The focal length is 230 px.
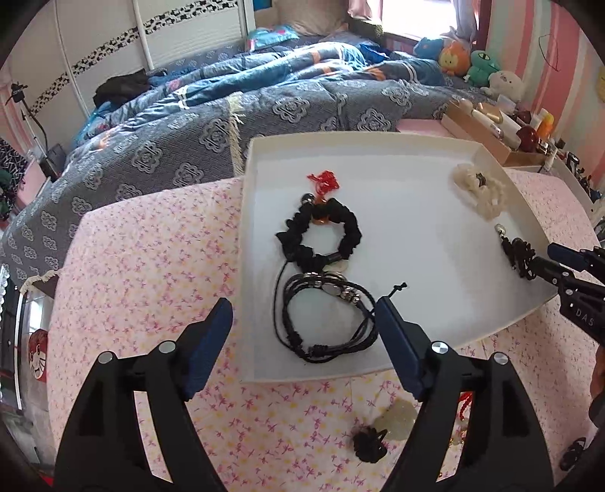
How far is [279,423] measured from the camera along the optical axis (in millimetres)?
123

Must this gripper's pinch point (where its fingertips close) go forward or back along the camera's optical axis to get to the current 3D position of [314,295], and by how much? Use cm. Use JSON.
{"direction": "forward", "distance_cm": 4.4}

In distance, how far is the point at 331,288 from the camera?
6.65 inches

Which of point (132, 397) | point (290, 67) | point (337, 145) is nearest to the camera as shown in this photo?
point (132, 397)

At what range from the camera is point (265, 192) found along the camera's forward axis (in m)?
0.24

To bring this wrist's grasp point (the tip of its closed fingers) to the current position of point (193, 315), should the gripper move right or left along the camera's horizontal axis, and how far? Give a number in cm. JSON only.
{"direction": "left", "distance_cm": 8.7}

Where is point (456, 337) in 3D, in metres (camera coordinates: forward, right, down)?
(0.147, 0.125, 0.077)

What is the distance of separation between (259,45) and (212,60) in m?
0.41

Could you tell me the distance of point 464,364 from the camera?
62 mm

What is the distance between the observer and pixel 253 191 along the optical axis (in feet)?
0.74

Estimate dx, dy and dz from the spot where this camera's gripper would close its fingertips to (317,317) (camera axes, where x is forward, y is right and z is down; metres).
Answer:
(0.034, 0.012, 0.020)

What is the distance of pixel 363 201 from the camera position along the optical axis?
0.23 m

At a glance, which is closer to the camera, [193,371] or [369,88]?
[193,371]

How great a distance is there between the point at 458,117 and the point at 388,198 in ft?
1.54

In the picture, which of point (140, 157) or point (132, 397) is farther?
point (140, 157)

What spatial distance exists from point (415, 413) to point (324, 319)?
0.10m

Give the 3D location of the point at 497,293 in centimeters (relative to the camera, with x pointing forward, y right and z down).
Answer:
(16.3, 18.7, 4.9)

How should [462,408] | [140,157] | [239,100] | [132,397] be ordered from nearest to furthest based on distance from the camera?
1. [132,397]
2. [462,408]
3. [140,157]
4. [239,100]

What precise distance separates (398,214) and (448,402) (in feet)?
0.63

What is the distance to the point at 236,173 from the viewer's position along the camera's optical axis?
1.727 feet

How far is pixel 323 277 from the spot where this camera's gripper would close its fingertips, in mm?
42

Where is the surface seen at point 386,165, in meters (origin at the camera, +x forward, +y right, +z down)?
(0.256, 0.100, -0.091)

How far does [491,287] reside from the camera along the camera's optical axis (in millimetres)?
167

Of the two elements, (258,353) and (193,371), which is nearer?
(193,371)

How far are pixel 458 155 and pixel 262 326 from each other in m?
0.33

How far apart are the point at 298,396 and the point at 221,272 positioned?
117 mm

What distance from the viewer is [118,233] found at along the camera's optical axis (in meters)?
0.22
